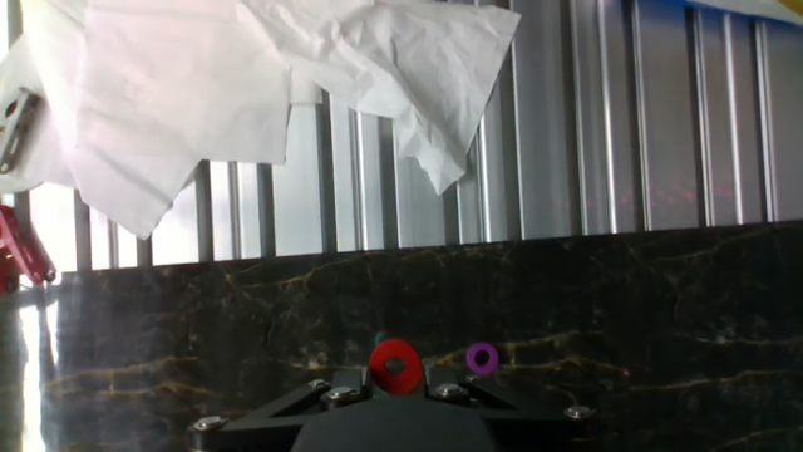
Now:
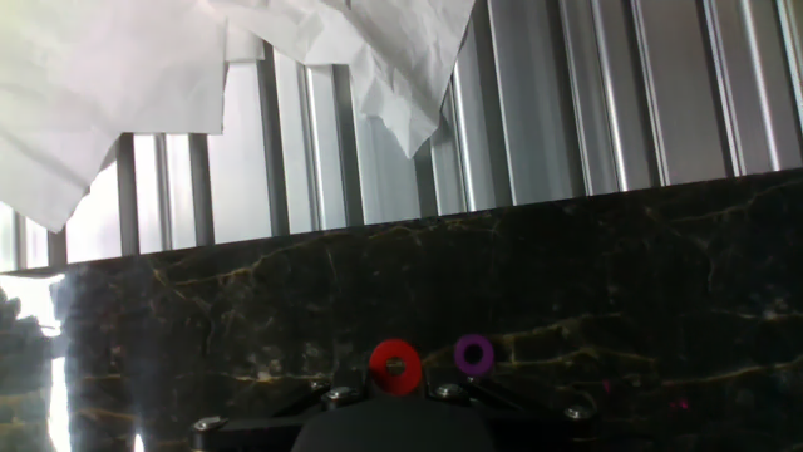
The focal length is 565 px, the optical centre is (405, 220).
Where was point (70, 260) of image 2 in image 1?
[155, 263]
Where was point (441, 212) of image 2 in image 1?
[462, 240]
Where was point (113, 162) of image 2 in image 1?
[192, 182]
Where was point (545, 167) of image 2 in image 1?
[550, 209]
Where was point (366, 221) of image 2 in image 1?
[401, 245]
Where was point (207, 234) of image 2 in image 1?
[270, 247]
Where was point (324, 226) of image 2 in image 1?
[365, 246]
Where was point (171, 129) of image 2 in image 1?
[241, 159]
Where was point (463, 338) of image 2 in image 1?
[474, 345]
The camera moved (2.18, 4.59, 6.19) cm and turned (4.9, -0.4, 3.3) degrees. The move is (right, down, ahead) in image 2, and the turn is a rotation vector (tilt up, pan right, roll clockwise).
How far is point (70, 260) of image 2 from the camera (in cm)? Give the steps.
Match in image 1: (155, 263)
Lens distortion: small
Without the rotation = (155, 263) rotated by (-4.9, 0.4, -3.3) degrees = (161, 326)
Shift in x = 161 − 70 = 91 px
Pixels from centre = 161 − 405 = -244 px
Depth = (focal length × move right − pixels from centre × move ahead) / shift = (565 × 2.18 − (-244) × 6.19) / 91 = (1231.7 − (-1510.36)) / 91 = 2742.06 / 91 = 30.1 cm
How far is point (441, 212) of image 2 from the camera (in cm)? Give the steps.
Match in image 1: (462, 240)
Lens distortion: small
Without the rotation = (462, 240) rotated by (-4.9, 0.4, -3.3) degrees = (469, 285)
Shift in y = 285 − 212 = 73 px
Pixels from centre = 285 − 220 = 65 px
Depth = (focal length × move down − pixels from centre × move ahead) / shift = (565 × 4.59 − 65 × 6.19) / 73 = (2593.35 − 402.35) / 73 = 2191 / 73 = 30.0 cm
